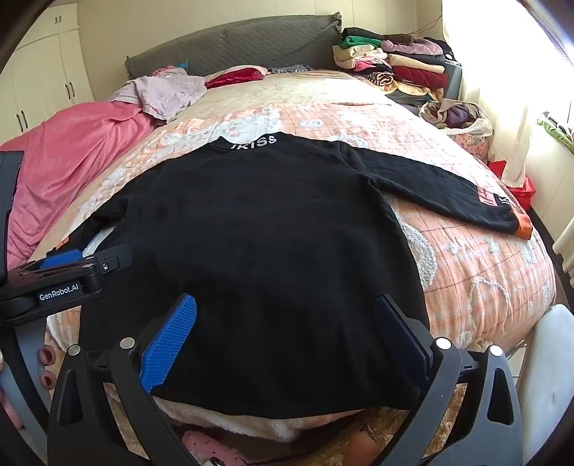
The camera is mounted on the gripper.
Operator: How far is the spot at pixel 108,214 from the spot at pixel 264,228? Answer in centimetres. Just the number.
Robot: 27.7
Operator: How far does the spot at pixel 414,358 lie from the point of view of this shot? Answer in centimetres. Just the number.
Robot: 6.4
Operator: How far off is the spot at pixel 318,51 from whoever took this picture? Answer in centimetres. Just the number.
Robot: 146.4
